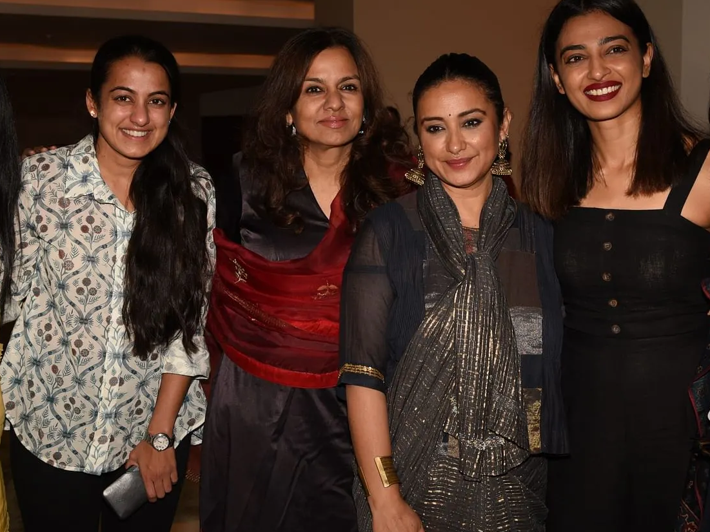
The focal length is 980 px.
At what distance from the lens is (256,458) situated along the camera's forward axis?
7.57 feet

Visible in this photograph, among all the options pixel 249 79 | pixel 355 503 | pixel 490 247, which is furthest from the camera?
pixel 249 79

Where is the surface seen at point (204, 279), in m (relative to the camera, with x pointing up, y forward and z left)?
(-0.03, 2.29, 0.35)

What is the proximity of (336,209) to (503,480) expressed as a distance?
2.45 ft

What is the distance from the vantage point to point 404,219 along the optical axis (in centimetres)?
199

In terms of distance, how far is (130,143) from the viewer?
7.02 ft

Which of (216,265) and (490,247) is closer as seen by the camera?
(490,247)

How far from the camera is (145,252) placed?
215cm

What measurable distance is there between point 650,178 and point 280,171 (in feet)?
2.81

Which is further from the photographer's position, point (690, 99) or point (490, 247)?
point (690, 99)

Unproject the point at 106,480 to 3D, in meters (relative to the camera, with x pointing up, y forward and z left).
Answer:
(-0.48, 2.18, 0.55)

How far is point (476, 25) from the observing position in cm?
830

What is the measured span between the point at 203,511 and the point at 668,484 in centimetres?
107

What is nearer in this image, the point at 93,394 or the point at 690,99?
the point at 93,394

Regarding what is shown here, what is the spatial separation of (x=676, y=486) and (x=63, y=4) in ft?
26.7

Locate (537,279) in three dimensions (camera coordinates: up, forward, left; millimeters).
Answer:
(-28, 1986, -370)

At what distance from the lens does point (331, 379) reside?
7.44ft

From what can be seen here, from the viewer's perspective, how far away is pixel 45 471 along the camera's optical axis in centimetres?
212

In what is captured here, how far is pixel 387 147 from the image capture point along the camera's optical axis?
2382mm

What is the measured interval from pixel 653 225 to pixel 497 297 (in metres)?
0.35

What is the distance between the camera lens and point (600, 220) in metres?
2.00

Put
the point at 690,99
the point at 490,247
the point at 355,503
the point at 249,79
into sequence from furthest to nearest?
1. the point at 249,79
2. the point at 690,99
3. the point at 355,503
4. the point at 490,247

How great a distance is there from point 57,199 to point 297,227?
1.78 ft
